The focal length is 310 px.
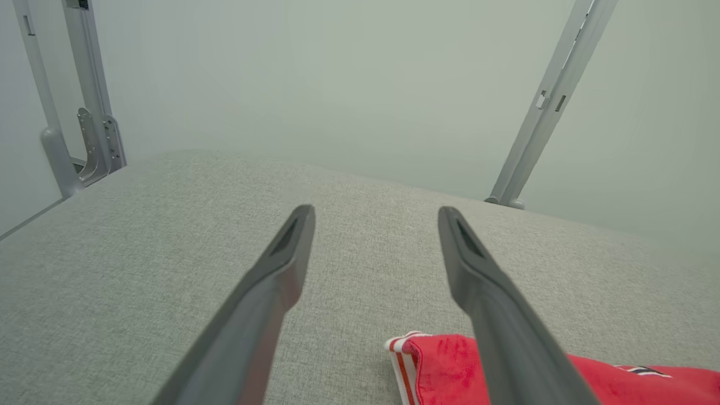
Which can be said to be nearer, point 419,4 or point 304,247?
point 304,247

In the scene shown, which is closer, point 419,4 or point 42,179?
point 419,4

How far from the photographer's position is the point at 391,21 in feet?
1.946

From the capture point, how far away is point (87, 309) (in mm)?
216

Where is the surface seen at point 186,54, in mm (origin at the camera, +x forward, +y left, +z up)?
(662, 378, 322)

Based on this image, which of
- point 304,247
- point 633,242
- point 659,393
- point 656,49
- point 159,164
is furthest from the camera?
point 656,49

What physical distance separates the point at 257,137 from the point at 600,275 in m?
0.701

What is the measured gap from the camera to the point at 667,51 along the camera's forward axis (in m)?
0.558

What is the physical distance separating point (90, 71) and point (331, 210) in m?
0.736

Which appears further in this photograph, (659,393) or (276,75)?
(276,75)

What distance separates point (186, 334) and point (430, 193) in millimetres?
345

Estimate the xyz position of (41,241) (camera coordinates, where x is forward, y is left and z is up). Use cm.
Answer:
(26.6, 28.4, -3.4)

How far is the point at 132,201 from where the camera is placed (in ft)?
1.070

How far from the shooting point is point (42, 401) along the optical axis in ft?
0.548

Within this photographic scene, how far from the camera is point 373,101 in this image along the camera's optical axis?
67.5 cm

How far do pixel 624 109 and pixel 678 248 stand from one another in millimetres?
322

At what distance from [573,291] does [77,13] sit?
1003mm

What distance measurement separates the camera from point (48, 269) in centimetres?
23.9

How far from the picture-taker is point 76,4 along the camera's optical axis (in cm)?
61.4

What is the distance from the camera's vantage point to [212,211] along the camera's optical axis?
324 millimetres

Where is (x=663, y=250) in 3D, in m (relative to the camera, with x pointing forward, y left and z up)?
(0.440, -0.454, -0.072)

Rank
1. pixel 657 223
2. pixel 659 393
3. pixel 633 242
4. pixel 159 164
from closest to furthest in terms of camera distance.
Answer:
pixel 659 393 < pixel 159 164 < pixel 633 242 < pixel 657 223

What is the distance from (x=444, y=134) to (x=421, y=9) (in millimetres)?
255
